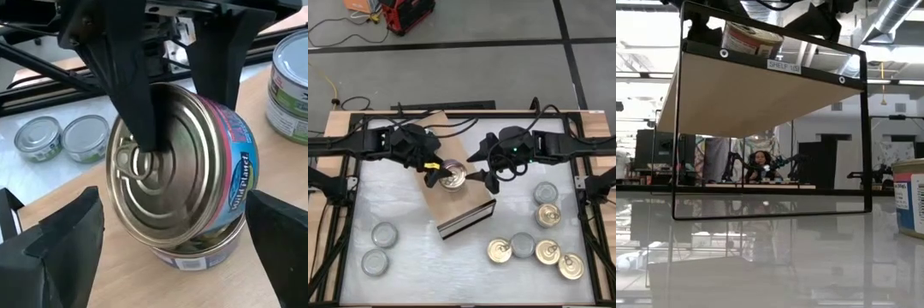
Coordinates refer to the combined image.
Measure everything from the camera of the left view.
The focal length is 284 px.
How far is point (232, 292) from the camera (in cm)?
19.0
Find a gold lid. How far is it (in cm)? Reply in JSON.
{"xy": [170, 185], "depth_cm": 14.7}
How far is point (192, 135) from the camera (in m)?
0.138
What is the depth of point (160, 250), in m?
0.177
